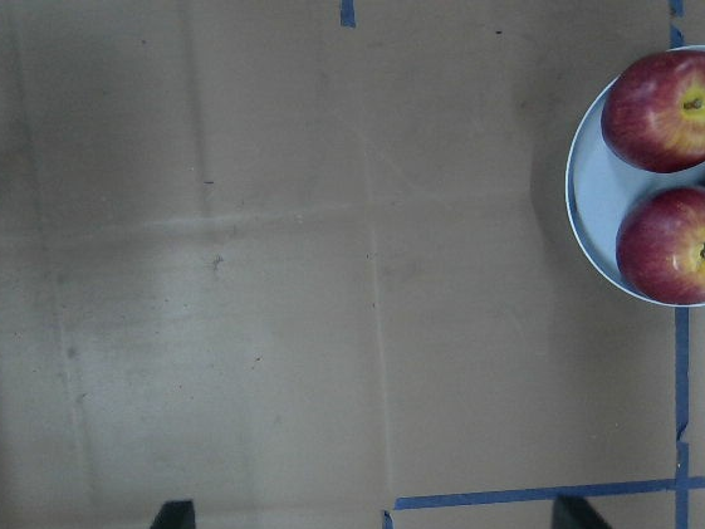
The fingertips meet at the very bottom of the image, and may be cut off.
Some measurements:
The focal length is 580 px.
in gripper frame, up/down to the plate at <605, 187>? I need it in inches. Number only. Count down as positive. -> -4.5
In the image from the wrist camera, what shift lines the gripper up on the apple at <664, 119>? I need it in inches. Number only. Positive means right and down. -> +7.7, -5.9
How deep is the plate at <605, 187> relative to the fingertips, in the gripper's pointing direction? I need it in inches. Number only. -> 11.2
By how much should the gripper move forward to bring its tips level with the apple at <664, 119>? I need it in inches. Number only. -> 8.6
